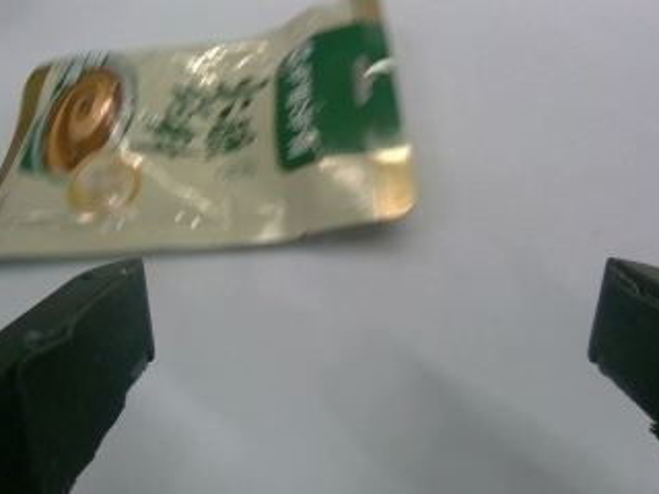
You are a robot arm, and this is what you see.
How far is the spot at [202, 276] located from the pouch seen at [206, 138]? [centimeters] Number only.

6.0

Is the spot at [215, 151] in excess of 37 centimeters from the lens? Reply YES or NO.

NO

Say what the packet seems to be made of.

It seems to be made of shiny, flexible plastic or foil film.

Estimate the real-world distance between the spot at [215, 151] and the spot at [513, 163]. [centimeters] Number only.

12.8

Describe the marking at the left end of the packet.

It has a printed picture of a round brown shape in a pale bowl or dish, with a small yellowish circle beside it.

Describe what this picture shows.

A shiny cream and green printed packet with gold edges lies on a pale, plain surface, with dark gripper fingers visible at the left and right edges.

